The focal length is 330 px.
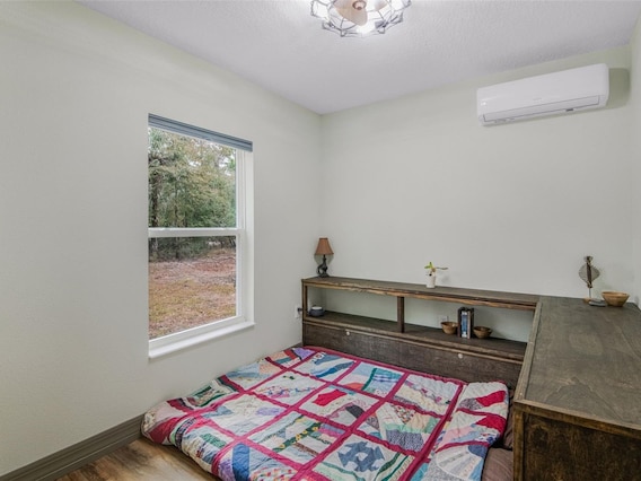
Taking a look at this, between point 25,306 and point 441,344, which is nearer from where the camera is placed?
point 25,306

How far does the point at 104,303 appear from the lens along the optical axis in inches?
76.0

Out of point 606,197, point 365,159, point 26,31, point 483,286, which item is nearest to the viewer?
point 26,31

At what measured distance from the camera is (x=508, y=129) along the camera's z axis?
8.21 feet

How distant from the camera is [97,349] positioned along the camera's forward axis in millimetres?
1900

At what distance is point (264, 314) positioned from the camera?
291 cm

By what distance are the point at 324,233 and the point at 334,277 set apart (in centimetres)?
49

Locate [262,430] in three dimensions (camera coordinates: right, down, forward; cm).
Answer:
(-33, 109, 190)

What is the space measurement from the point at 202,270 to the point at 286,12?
5.92 ft

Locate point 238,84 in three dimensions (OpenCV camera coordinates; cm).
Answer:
(-65, -125, 266)

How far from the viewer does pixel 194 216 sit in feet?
8.19

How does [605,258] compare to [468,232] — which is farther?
[468,232]

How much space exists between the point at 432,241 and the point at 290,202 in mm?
1366

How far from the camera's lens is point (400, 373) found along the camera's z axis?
2546 mm

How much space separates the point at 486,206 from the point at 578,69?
41.2 inches

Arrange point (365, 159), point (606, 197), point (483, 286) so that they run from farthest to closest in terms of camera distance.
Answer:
point (365, 159) → point (483, 286) → point (606, 197)

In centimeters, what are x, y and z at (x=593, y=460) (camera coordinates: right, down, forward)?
(69, 56, 80)

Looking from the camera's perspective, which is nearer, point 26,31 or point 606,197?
point 26,31

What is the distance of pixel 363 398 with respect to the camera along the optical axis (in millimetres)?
2233

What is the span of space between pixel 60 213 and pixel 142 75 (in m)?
0.98

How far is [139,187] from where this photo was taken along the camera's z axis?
82.3 inches

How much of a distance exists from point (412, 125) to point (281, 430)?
2.60 meters

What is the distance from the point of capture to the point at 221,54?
2.32 m
